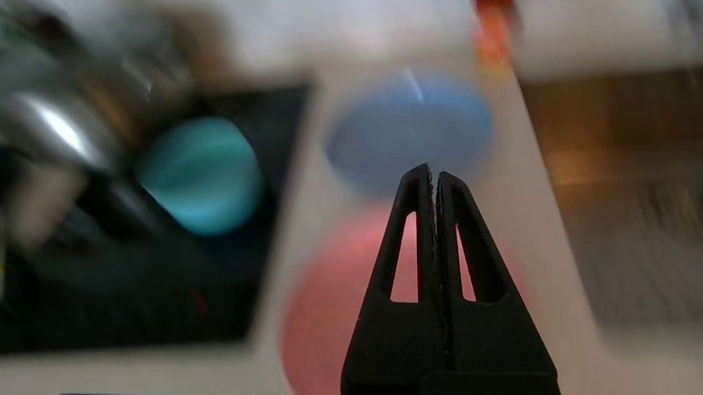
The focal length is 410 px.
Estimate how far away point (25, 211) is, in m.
0.537
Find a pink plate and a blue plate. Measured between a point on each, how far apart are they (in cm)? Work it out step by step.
Pink plate: pixel (335, 318), depth ≈ 36.1 cm
Blue plate: pixel (409, 128), depth ≈ 52.7 cm
Gap in the image plane ≈ 21.0 cm
Depth gap = 52.7 - 36.1 = 16.6 cm
Distance = sqrt(gap in the image plane^2 + depth gap^2) = sqrt(21.0^2 + 16.6^2) = 26.8 cm
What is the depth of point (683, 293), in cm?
55.6
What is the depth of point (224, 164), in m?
0.500
